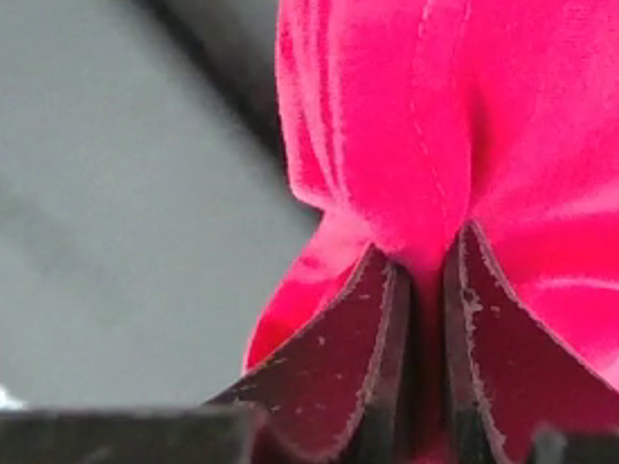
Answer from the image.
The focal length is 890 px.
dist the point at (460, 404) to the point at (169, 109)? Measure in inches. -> Roughly 5.0 inches
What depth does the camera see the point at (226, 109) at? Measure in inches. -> Roughly 7.5 inches
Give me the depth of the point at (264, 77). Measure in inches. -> Roughly 7.4 inches
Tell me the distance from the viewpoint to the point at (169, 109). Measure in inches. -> Roughly 7.5 inches
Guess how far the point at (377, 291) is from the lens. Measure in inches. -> Roughly 4.4 inches
